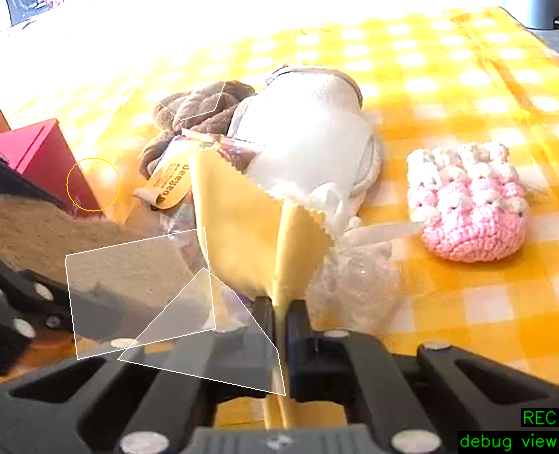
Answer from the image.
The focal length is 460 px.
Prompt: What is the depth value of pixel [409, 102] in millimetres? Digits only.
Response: 454

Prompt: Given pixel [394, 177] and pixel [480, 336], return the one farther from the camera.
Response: pixel [394, 177]

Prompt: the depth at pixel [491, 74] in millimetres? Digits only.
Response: 456

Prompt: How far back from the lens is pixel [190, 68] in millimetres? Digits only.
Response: 624

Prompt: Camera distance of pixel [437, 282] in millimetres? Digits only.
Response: 284

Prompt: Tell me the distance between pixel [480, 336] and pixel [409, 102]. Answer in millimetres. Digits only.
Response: 282

